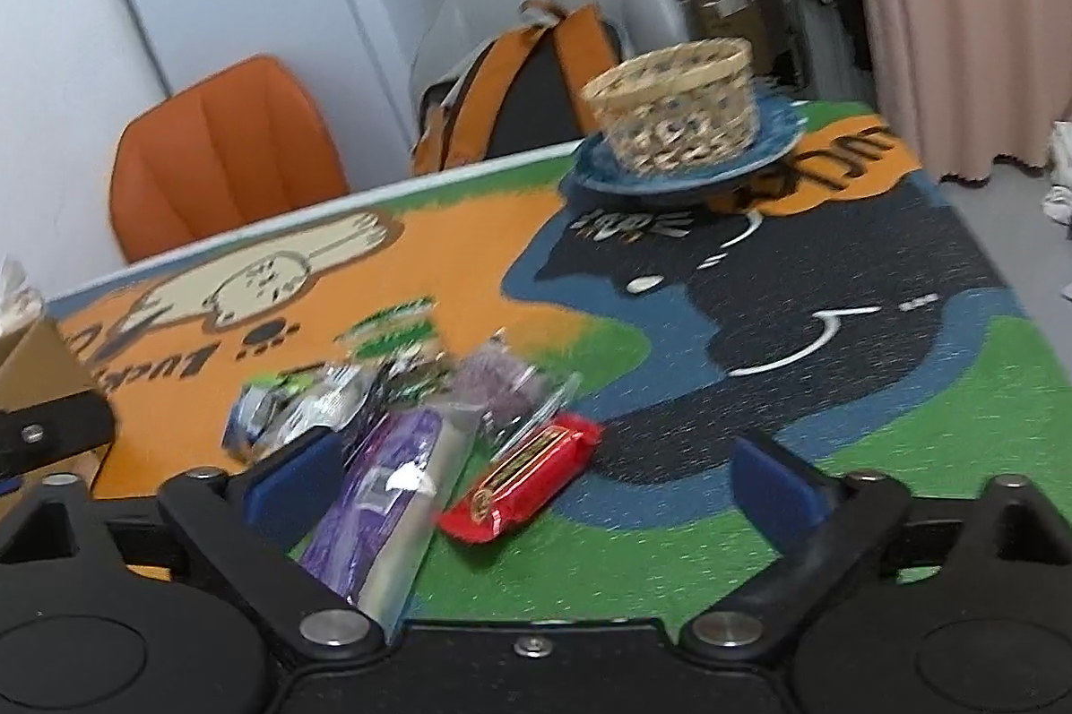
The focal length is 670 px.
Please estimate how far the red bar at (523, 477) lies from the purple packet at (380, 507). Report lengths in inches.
About 2.1 inches
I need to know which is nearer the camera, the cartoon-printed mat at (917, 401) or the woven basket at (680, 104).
The cartoon-printed mat
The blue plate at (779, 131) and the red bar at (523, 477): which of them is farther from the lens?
The blue plate
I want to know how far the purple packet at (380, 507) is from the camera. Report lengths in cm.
About 23.0 centimetres
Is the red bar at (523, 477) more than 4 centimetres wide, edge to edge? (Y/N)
N
